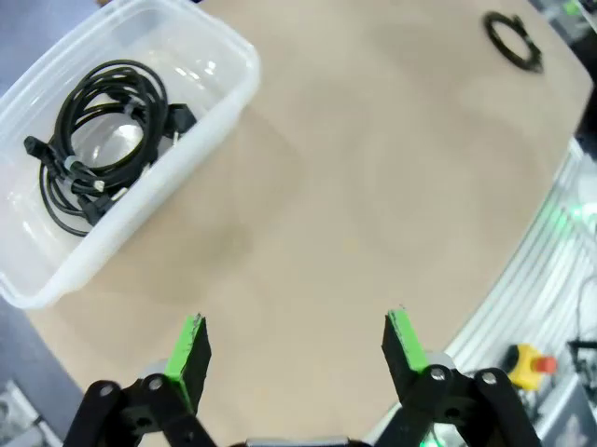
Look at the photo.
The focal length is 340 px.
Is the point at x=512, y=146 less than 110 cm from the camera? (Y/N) Y.
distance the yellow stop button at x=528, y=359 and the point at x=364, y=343 40.1 cm.
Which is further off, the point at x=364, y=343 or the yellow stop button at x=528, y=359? The yellow stop button at x=528, y=359.
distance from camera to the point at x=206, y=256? 36.5 cm.
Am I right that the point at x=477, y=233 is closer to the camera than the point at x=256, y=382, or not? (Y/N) N.
